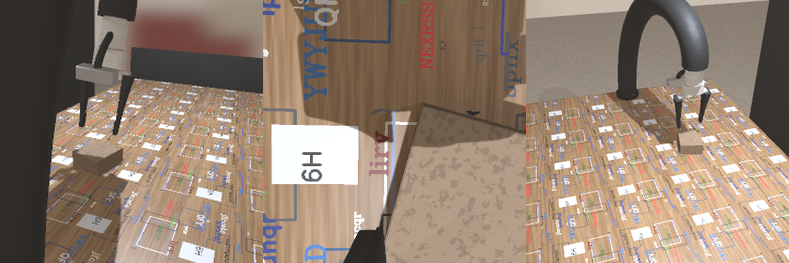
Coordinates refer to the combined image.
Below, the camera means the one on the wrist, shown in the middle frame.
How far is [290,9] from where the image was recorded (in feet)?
0.625

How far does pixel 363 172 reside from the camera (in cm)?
19.9

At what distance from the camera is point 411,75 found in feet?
0.623

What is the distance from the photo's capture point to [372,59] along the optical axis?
190mm

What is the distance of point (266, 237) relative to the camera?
0.208 m

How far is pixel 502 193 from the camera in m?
0.159

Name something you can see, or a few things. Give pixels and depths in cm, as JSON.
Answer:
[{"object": "box", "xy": [471, 208], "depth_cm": 16.1}]

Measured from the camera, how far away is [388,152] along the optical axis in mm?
196

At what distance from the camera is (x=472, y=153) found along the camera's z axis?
6.22 inches
